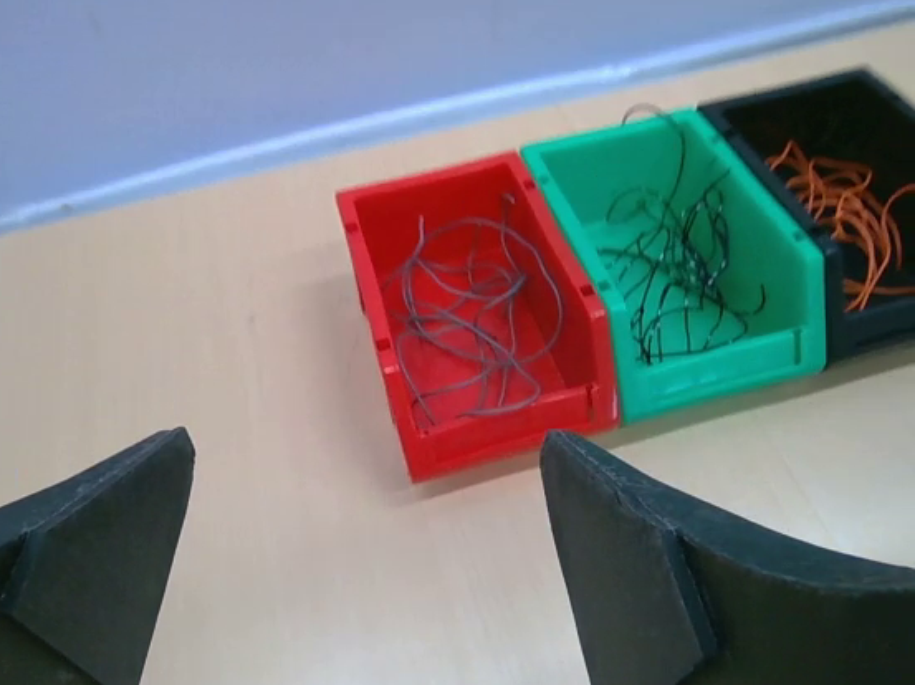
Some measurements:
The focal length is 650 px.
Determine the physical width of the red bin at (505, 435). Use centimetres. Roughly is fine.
12 centimetres
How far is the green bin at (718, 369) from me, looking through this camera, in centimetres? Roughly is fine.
35 centimetres
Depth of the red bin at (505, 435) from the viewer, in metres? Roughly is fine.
0.35 metres
